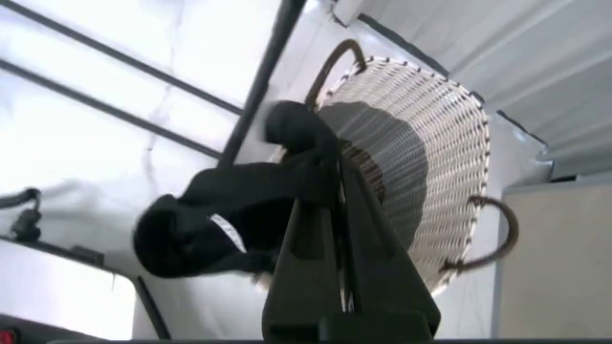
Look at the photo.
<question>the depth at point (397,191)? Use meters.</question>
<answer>0.733</answer>
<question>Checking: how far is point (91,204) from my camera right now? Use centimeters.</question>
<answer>68.7</answer>
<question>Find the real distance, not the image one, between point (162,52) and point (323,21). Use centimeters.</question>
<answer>52.4</answer>
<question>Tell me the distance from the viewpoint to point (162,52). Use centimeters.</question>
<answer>81.8</answer>
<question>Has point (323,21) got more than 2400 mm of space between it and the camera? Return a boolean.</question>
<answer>False</answer>
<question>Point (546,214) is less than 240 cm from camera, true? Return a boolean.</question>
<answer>True</answer>
